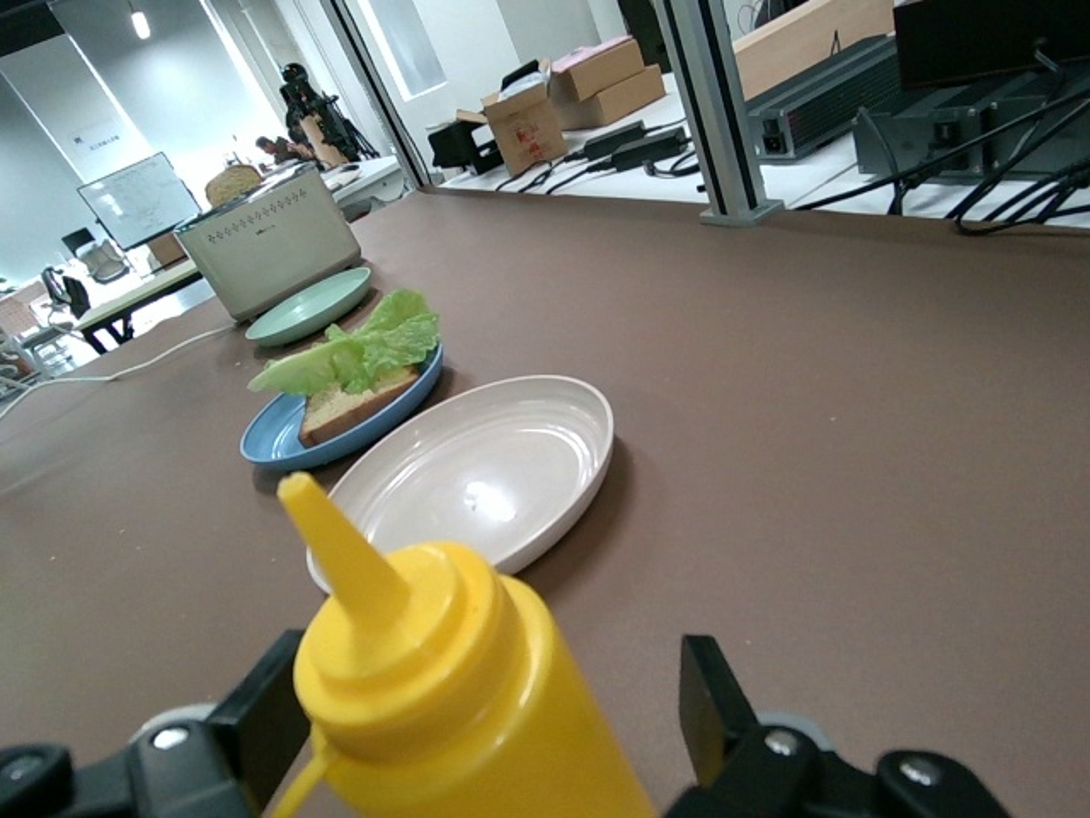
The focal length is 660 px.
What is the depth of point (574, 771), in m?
0.129
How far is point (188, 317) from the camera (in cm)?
141.2
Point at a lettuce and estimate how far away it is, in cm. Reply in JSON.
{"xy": [399, 333], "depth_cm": 58.8}
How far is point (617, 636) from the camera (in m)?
0.282
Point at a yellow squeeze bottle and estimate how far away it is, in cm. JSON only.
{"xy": [445, 694], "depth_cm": 10.7}
